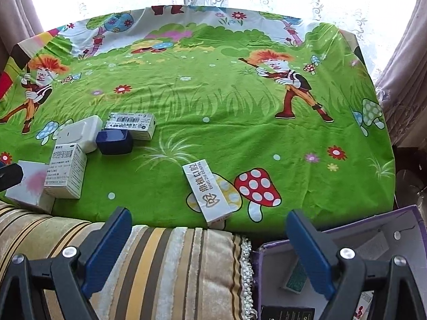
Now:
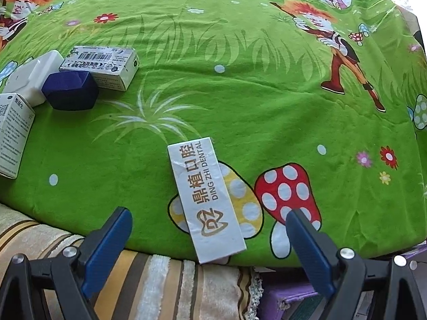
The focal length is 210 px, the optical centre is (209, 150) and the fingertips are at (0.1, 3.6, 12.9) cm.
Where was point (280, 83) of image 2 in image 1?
[246, 121]
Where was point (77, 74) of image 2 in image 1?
[119, 131]
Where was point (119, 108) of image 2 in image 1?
[148, 150]
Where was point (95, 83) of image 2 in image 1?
[131, 136]
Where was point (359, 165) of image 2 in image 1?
[307, 162]
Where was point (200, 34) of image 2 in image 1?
[191, 97]
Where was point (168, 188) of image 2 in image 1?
[185, 190]
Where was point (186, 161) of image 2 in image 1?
[193, 172]
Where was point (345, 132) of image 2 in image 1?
[295, 143]
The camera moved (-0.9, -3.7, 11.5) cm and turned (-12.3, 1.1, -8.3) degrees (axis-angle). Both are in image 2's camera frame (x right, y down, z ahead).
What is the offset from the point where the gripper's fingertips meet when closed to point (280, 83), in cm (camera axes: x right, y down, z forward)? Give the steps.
In image 1: (246, 121)
Lens distortion: too large to triangulate
Estimated depth ≈ 19.5 cm
Right of the camera ≈ 7.1 cm
Down from the camera ≈ -6.8 cm
From the fingertips = (right, down, depth) − fingertips = (7.1, -6.8, 19.5) − (0.1, 3.6, 12.9) = (7.0, -10.4, 6.6) cm
Is that point where the fingertips would close? no
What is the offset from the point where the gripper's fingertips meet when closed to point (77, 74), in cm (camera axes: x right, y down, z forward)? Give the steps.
In image 1: (119, 131)
Lens distortion: too large to triangulate
Estimated depth ≈ 14.4 cm
Right of the camera ≈ -11.3 cm
Down from the camera ≈ -6.4 cm
From the fingertips = (right, down, depth) − fingertips = (-11.3, -6.4, 14.4) − (0.1, 3.6, 12.9) = (-11.4, -10.0, 1.5) cm
Is that point where the fingertips would close? no
